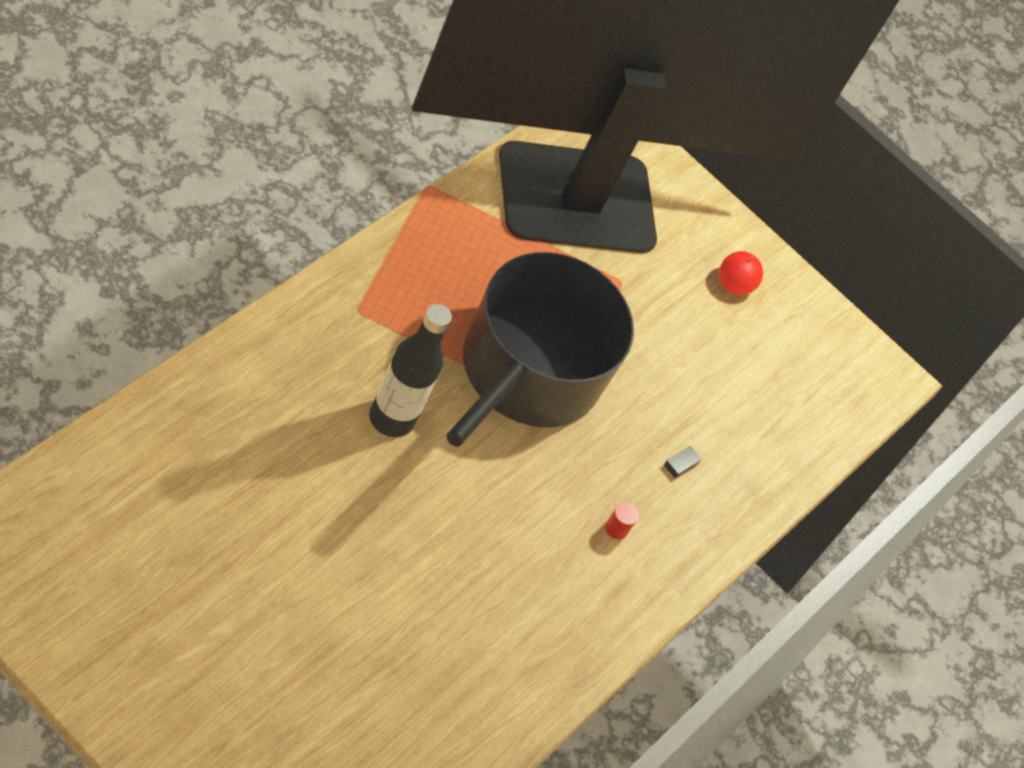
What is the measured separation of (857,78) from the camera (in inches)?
176.75

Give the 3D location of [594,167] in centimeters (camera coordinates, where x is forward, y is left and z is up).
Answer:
(286.6, -11.1, 29.2)

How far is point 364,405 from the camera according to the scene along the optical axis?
2681mm

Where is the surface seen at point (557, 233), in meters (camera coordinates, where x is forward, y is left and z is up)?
(2.913, -0.062, 0.207)

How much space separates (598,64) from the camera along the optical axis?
273.0 centimetres

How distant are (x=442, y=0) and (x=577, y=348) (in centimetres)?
162.6

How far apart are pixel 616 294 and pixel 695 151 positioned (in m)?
0.619

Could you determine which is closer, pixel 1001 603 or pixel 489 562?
pixel 489 562

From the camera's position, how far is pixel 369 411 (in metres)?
2.677

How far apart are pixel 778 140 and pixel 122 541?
3.450 ft

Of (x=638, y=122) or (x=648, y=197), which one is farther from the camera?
(x=648, y=197)

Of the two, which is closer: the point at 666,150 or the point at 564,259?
the point at 564,259

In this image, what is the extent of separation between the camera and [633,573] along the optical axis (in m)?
2.661

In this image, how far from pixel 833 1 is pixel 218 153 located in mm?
1541

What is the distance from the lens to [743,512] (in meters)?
2.761

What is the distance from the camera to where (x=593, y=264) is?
291.7cm

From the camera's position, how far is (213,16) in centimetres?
406.1
